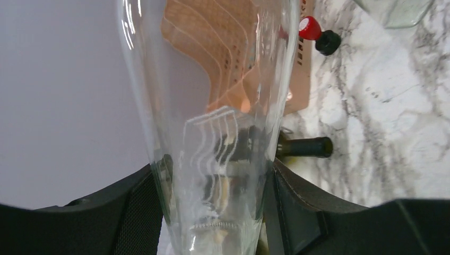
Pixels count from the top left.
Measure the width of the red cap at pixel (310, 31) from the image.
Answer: 1.4 in
